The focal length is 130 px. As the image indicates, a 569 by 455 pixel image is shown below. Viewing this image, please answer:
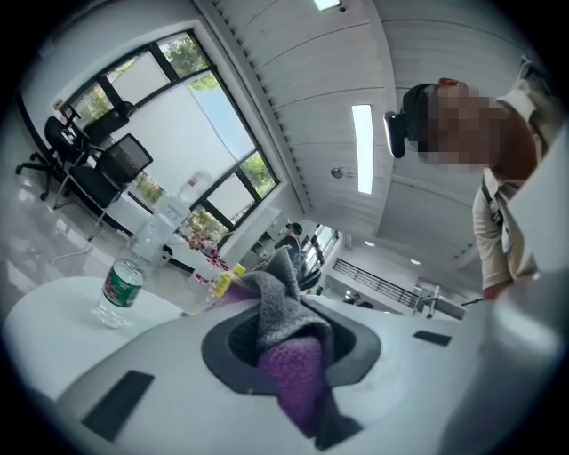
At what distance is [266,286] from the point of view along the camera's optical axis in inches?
3.39

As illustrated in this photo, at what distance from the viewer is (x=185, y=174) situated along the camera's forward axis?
1.744m

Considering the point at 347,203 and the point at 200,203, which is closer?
the point at 200,203

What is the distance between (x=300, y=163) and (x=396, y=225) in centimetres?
239.3

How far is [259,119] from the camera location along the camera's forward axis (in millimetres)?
1931

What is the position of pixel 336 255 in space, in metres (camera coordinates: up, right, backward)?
(-1.689, 3.265, -8.303)

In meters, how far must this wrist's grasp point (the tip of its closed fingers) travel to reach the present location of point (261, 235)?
2.263

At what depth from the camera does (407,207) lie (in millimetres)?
1810

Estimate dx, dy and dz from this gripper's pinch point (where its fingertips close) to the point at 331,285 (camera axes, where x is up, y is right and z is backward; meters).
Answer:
(-3.958, 3.195, -8.760)

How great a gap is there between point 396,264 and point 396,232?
21.004 feet

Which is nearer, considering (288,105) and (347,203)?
(288,105)

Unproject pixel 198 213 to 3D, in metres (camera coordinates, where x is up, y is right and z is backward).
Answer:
(0.276, -1.523, -2.087)

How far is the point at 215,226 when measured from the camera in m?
2.410

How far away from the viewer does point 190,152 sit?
1673 millimetres

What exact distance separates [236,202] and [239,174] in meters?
0.553

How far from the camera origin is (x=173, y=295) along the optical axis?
115.1 cm

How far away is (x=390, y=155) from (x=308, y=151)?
4.800 ft

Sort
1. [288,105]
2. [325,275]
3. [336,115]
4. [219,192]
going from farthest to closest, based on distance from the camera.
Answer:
[325,275]
[219,192]
[288,105]
[336,115]

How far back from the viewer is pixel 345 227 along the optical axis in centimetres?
306.8

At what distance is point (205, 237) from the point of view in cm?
231.9

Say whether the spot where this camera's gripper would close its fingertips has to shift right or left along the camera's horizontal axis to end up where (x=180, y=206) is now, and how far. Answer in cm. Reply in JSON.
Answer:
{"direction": "left", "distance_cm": 127.7}

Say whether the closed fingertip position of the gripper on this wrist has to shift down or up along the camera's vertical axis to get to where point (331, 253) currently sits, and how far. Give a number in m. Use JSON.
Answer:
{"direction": "down", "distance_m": 1.414}

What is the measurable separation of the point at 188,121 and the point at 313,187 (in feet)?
9.187

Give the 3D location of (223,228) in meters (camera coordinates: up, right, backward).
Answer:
(0.014, -1.259, -2.552)

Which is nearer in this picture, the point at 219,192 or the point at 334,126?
the point at 334,126

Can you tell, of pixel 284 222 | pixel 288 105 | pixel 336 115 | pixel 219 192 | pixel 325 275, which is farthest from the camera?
pixel 325 275

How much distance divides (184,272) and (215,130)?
240.0 centimetres
